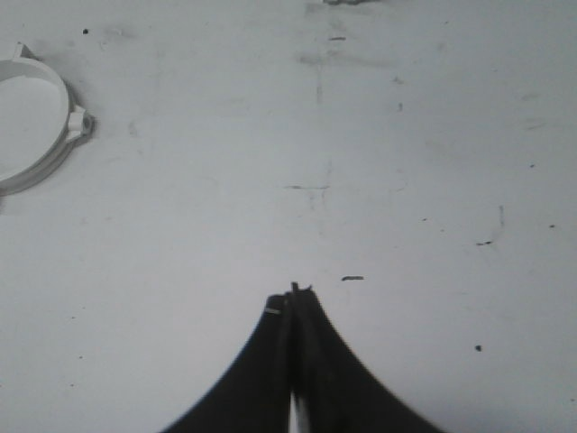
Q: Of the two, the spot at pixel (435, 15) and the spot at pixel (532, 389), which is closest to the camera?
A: the spot at pixel (532, 389)
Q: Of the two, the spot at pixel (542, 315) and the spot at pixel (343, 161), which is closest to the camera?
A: the spot at pixel (542, 315)
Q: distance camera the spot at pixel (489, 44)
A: 39 cm
